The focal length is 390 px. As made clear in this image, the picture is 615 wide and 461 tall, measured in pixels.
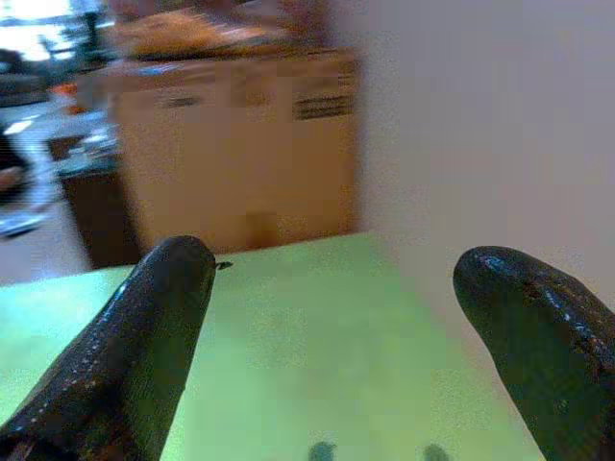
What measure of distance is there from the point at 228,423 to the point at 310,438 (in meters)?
0.069

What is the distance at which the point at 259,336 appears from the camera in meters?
0.404

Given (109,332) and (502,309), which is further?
(502,309)

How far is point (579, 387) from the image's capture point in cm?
6.5

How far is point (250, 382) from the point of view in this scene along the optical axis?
353 millimetres

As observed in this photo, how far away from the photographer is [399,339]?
1.297 ft

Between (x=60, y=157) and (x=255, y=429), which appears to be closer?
(x=255, y=429)

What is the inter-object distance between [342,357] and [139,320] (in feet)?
1.105

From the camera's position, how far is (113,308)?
6.7cm

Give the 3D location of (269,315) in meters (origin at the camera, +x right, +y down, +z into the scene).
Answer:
(-0.044, 0.096, 0.432)

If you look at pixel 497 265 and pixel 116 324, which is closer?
pixel 116 324

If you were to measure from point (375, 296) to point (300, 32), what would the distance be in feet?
1.296

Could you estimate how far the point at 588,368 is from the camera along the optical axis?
63 millimetres

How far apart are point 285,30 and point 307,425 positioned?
499 mm

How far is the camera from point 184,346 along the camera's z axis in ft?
0.265

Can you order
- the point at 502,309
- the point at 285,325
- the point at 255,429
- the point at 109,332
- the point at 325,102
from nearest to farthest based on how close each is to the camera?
the point at 109,332
the point at 502,309
the point at 255,429
the point at 285,325
the point at 325,102

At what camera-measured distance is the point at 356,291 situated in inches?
18.33

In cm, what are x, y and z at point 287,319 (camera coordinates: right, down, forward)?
(-2.3, 9.9, 42.5)

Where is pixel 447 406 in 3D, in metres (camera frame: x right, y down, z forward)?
(0.116, 0.150, 0.329)

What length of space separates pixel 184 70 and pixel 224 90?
0.051m

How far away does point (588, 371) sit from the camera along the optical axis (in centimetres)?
6.3

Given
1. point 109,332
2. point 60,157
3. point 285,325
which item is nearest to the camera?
point 109,332

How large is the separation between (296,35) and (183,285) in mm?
555
